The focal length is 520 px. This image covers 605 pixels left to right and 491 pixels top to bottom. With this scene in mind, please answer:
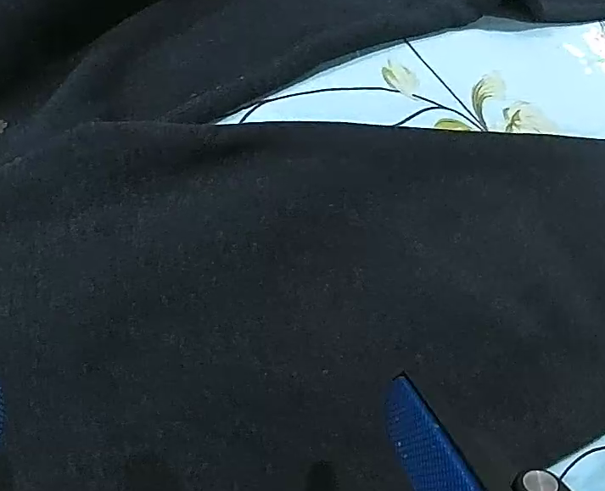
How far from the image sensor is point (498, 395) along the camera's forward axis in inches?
7.04

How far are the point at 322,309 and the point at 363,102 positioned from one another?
9.6 cm

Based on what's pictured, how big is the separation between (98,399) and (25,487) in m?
0.04

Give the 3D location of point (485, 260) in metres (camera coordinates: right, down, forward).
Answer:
(0.073, 0.006, 0.199)

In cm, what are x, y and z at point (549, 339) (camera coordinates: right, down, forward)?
(10.1, 3.7, 19.2)

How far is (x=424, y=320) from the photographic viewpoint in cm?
18.5

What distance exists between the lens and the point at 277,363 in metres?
0.17

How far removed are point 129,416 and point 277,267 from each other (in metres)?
0.07

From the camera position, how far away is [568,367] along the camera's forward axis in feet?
0.62

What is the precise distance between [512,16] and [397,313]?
0.20 meters

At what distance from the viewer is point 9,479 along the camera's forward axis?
0.14 m

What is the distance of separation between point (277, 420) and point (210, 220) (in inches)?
2.88

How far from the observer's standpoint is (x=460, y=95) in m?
0.24

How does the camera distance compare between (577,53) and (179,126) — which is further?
(577,53)

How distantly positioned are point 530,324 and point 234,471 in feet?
0.41

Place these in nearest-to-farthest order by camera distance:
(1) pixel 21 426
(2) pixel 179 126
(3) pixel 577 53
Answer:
(1) pixel 21 426 → (2) pixel 179 126 → (3) pixel 577 53

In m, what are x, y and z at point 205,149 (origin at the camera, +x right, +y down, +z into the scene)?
(-0.035, -0.035, 0.189)

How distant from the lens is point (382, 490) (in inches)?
6.23

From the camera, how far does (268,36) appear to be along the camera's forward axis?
22.2 cm

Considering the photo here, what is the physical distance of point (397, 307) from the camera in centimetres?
18.5

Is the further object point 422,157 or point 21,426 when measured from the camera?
point 422,157

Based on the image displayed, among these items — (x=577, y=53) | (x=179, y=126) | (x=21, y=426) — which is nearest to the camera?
(x=21, y=426)

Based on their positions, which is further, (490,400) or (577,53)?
(577,53)
